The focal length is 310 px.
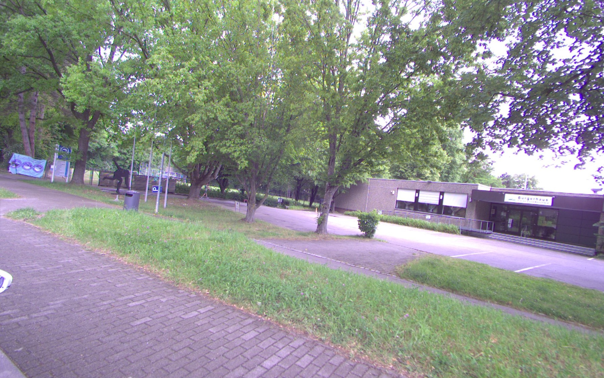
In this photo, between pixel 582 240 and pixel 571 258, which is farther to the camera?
pixel 582 240

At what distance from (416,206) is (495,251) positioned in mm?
14291

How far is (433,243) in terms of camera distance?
18650 millimetres

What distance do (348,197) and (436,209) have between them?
10358 mm

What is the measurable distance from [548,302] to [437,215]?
22.4 m

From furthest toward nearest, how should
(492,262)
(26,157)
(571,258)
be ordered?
(26,157)
(571,258)
(492,262)

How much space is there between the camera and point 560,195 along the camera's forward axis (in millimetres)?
24501

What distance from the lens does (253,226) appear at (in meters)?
15.5

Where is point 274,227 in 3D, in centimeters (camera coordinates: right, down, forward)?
(-148, 152, 1607)

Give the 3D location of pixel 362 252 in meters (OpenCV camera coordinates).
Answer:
(2.35, 2.09, 12.24)

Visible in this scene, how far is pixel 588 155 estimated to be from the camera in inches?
343

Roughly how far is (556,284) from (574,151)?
4723mm

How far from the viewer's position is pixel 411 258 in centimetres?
1232

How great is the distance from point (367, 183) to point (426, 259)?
24.4m

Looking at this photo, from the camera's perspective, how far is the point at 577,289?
10.2 meters

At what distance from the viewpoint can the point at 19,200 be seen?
499 inches

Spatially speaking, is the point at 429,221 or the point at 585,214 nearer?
the point at 585,214

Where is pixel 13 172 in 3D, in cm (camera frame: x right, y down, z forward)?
(-2683, -219, 2875)

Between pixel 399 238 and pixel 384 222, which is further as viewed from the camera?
pixel 384 222

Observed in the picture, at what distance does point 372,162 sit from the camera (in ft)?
43.9

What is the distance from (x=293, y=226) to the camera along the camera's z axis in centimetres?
1920

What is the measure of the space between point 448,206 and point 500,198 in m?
10.1

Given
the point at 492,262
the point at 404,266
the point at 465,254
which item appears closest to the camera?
the point at 404,266
